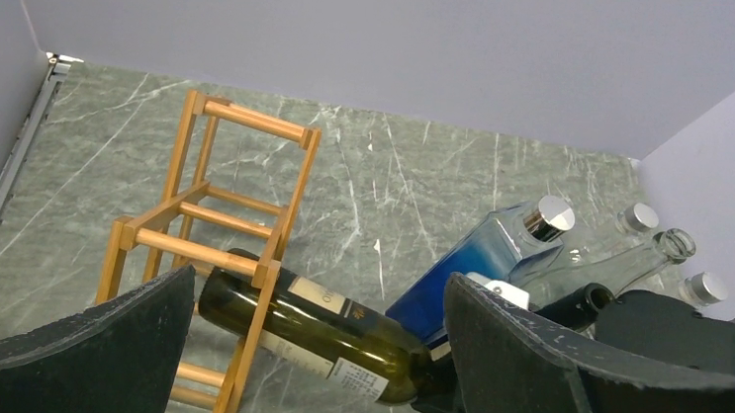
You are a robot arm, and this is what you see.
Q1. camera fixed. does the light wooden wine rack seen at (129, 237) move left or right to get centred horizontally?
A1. right

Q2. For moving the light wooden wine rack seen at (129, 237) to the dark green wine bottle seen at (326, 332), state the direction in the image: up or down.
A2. down

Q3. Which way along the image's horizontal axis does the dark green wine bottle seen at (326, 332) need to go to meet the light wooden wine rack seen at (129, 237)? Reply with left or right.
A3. left

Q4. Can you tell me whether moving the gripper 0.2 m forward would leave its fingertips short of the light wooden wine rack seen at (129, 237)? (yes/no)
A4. no

